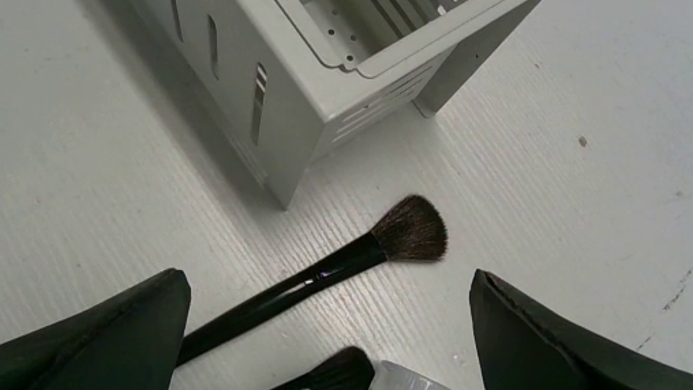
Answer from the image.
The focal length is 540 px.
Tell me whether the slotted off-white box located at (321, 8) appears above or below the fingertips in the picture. above
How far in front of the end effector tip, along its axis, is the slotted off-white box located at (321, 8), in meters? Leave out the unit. 0.190
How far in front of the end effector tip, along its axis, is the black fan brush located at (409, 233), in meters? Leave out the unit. 0.097
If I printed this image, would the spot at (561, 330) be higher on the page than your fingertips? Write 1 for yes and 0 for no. 0
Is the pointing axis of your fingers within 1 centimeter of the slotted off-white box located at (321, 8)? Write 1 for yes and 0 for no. 0
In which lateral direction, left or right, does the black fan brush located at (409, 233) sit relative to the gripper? right
